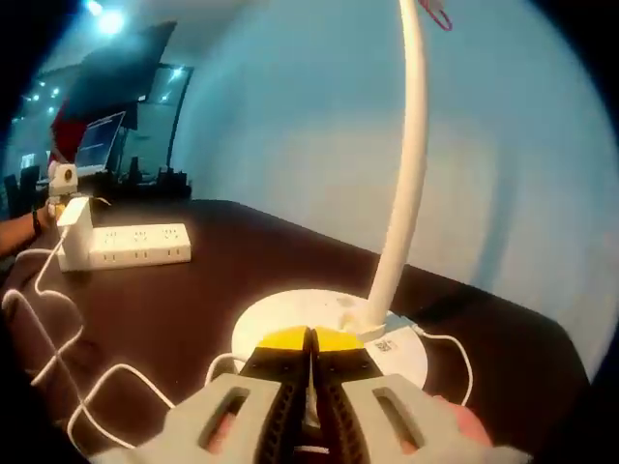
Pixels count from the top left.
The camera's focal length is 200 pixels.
the point at (319, 266) z-depth: 30 cm.
the point at (447, 247) camera depth: 33 cm.
the point at (194, 173) depth from viewpoint: 124 cm.
the point at (365, 325) z-depth: 14 cm.
the point at (319, 266) to the point at (156, 270) dist: 23 cm.
measured depth of the point at (370, 301): 14 cm.
distance from camera to the point at (156, 270): 19 cm.
